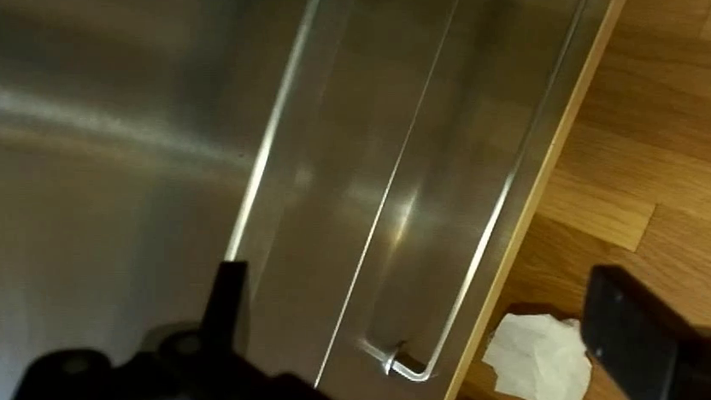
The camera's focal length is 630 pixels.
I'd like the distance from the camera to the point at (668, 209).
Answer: 0.753 m
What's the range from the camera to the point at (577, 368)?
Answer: 0.769 m
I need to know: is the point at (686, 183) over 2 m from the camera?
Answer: no
